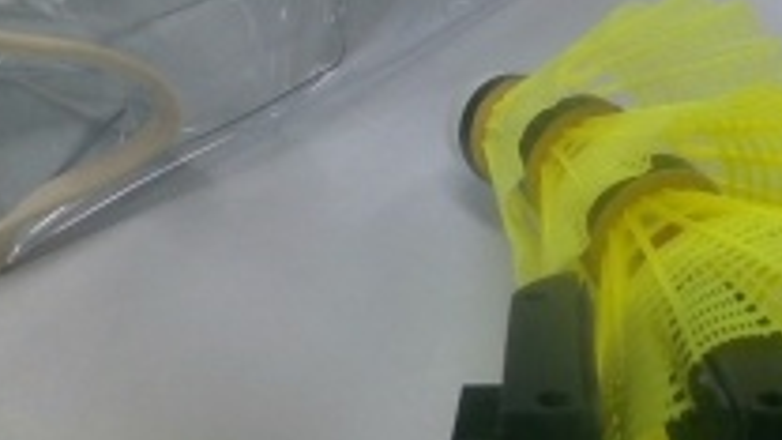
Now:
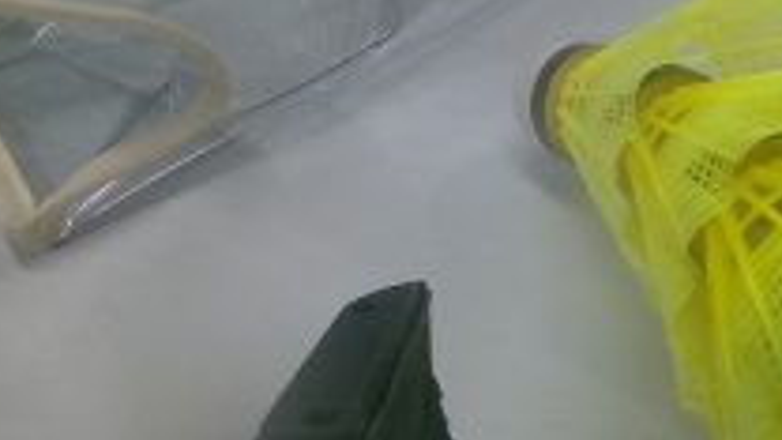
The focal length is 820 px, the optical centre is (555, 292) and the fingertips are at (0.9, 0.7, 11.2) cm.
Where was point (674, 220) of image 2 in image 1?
[558, 251]
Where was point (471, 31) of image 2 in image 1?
[415, 62]
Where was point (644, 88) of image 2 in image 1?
[553, 119]
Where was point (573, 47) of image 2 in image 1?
[501, 77]
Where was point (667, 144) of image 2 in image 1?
[563, 177]
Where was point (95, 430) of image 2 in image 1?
out of view
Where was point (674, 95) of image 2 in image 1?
[580, 127]
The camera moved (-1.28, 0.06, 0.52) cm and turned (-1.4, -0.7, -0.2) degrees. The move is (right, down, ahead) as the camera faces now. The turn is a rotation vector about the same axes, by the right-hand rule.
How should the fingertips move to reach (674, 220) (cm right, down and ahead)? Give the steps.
Match in image 1: (558, 251)
Lens distortion: small
With the camera's turn undone = (558, 251) rotated by (1.4, 0.7, 0.2) degrees = (568, 231)
Shift in x = 568 - 674 = -106 px
Pixels from centre = 568 - 555 = 13 px
Depth = (focal length * move right - pixels from centre * move ahead) / shift = (820 * (-1.28) - 13 * 0.52) / (-106) = (-1049.6 - 6.76) / (-106) = -1056.36 / (-106) = 10.0 cm
Right of the camera = (x - centre x) * depth / focal length = (674 - 555) * 10.0 / 820 = 1.5 cm
Down from the camera = (y - centre y) * depth / focal length = (220 - 292) * 10.0 / 820 = -0.9 cm
From the fingertips = (right, down, depth) - fingertips = (1.5, -0.9, 10.0) - (0.9, 0.7, 11.2) = (0.6, -1.6, -1.2) cm
Between the fingers? no
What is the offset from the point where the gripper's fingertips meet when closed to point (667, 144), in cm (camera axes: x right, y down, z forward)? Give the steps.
Match in image 1: (563, 177)
Lens distortion: small
With the camera's turn undone = (563, 177) rotated by (1.4, 0.7, 0.2) degrees = (574, 157)
Shift in x = 574 - 667 = -93 px
Pixels from centre = 574 - 555 = 19 px
Depth = (focal length * move right - pixels from centre * move ahead) / shift = (820 * (-1.28) - 19 * 0.52) / (-93) = (-1049.6 - 9.88) / (-93) = -1059.48 / (-93) = 11.4 cm
Right of the camera = (x - centre x) * depth / focal length = (667 - 555) * 11.4 / 820 = 1.6 cm
Down from the camera = (y - centre y) * depth / focal length = (144 - 292) * 11.4 / 820 = -2.1 cm
From the fingertips = (right, down, depth) - fingertips = (1.6, -2.1, 11.4) - (0.9, 0.7, 11.2) = (0.7, -2.8, 0.2) cm
Between the fingers? no
